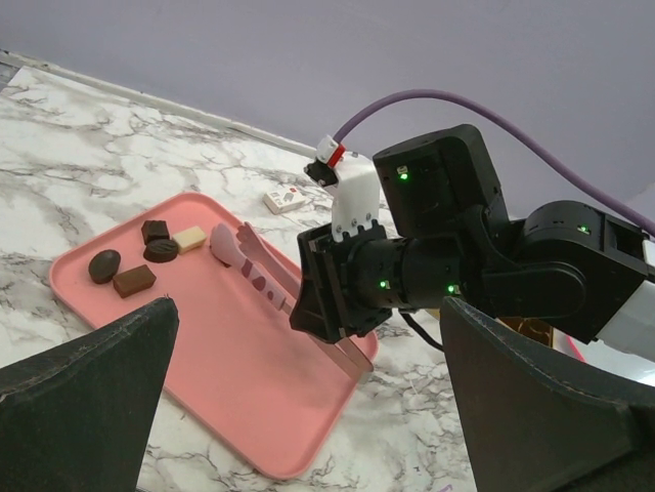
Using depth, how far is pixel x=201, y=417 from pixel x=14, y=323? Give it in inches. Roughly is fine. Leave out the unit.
7

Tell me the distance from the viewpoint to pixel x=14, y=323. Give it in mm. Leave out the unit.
377

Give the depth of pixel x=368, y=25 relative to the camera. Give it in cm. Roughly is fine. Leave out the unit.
64

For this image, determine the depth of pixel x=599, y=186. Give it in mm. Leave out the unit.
925

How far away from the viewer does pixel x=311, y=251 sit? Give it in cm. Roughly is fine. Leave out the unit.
37

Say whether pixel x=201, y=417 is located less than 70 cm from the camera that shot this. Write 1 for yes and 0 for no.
1

